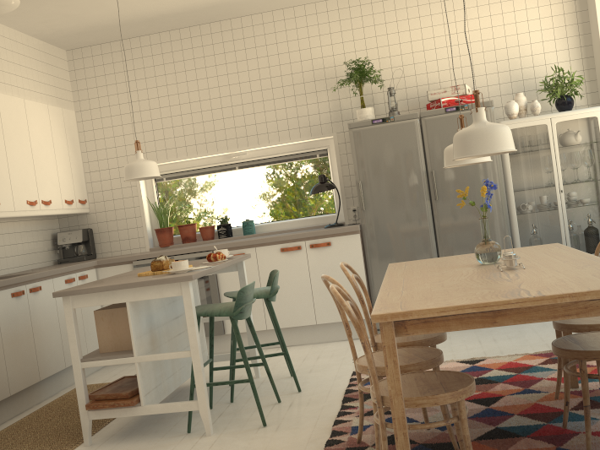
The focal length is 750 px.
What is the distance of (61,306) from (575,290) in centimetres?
432

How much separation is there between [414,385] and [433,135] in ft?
11.5

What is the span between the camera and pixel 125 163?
22.7 feet

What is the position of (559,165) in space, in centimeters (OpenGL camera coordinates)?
(201, 46, -591)

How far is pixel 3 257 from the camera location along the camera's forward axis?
601 cm

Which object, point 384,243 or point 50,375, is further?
point 384,243

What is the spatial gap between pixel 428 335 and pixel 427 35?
3.53 metres

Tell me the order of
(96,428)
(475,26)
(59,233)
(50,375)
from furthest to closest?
(59,233)
(475,26)
(50,375)
(96,428)

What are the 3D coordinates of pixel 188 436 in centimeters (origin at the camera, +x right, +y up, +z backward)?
(-60, -114, -397)

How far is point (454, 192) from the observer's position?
235 inches

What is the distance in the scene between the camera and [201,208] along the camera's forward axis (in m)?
7.01

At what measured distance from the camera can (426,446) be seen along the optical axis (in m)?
3.31

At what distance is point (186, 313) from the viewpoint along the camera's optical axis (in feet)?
12.9

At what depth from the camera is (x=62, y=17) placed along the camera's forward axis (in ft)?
19.4

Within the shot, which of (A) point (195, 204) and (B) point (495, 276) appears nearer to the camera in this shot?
(B) point (495, 276)

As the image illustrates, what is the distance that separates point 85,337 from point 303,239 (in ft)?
6.41

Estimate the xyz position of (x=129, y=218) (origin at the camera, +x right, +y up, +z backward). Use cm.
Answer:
(-159, 6, -693)

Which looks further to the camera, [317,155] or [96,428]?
[317,155]

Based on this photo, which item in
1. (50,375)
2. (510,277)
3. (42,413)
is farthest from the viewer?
(50,375)

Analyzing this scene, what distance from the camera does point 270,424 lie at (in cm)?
401

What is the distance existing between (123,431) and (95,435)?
0.54ft

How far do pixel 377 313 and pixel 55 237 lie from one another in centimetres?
519

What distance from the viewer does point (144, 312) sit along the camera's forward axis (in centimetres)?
419
